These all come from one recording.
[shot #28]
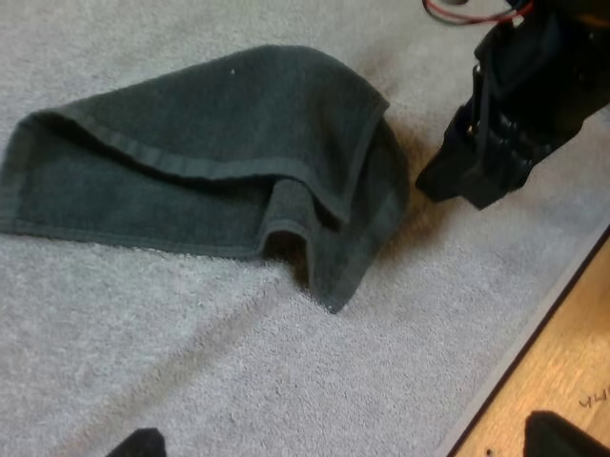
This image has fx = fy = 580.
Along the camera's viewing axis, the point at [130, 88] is 36.4 centimetres out.
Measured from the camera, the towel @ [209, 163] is 35.8 centimetres away.
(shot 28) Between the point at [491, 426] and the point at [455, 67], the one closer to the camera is the point at [491, 426].
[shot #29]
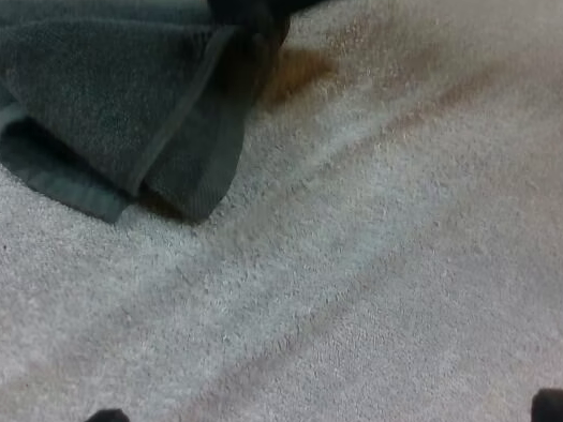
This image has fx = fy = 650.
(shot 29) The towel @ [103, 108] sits 34.6 centimetres from the camera.
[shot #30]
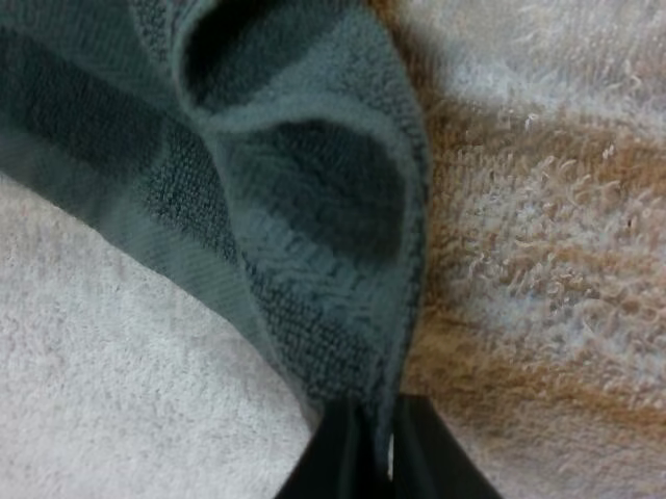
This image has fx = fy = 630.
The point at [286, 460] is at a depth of 23.0 centimetres.
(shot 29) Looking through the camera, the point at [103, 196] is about 34.1 centimetres away.
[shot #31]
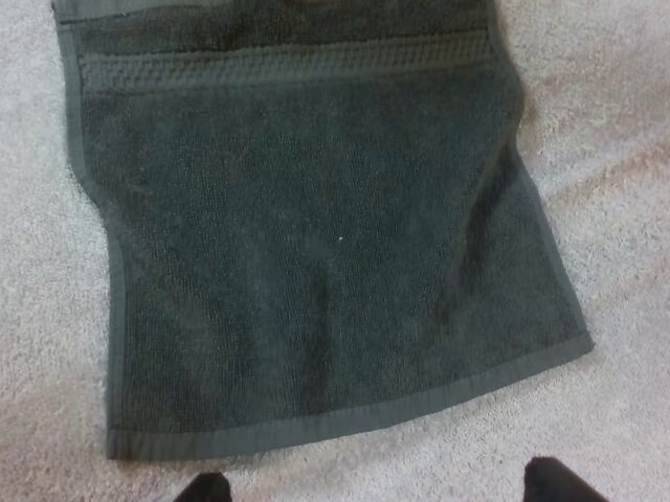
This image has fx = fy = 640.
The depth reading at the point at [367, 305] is 35.9 centimetres.
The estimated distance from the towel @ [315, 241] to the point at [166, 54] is 14.0 centimetres.
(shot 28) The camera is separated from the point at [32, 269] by 31.1 centimetres.
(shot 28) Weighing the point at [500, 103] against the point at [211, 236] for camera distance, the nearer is the point at [500, 103].
